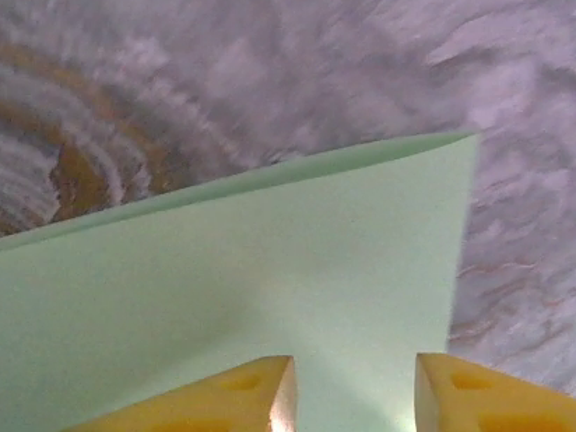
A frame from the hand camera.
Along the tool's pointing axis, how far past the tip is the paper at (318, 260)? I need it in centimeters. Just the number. 2.2
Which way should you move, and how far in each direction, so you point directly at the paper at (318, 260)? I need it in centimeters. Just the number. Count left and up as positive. +0.7, +1.0
